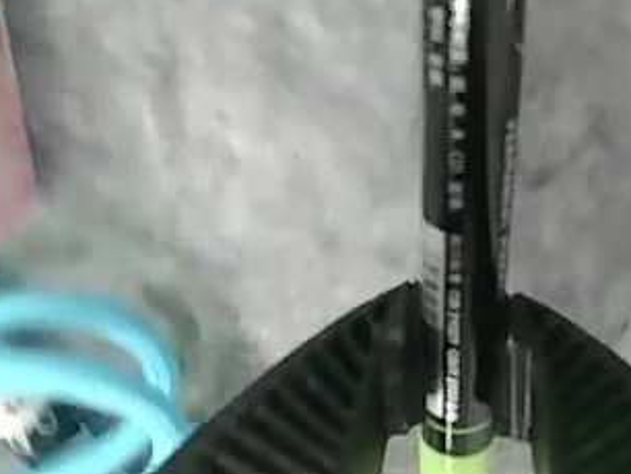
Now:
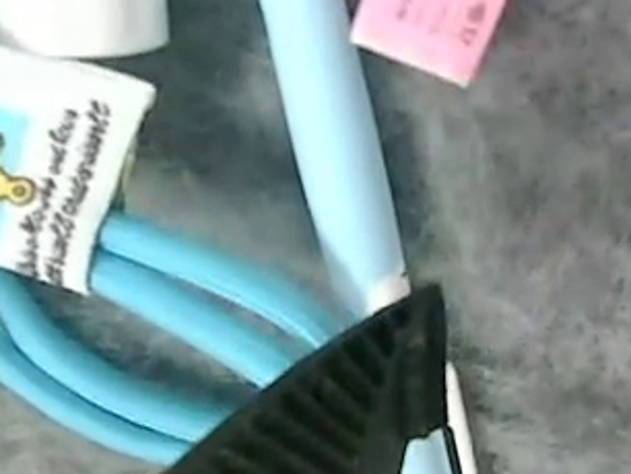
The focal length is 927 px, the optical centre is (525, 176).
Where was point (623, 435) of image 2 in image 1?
hidden
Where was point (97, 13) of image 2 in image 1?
out of view
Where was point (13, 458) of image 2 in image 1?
out of view
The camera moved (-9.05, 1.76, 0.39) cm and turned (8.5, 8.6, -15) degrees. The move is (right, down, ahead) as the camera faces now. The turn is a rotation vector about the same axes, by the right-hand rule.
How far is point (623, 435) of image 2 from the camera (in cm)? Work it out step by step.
Same point in image 1: hidden, so can't triangulate
Estimated depth ≈ 14.5 cm
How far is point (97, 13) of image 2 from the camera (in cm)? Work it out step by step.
Same point in image 1: out of view, so can't triangulate
Estimated depth ≈ 10.9 cm
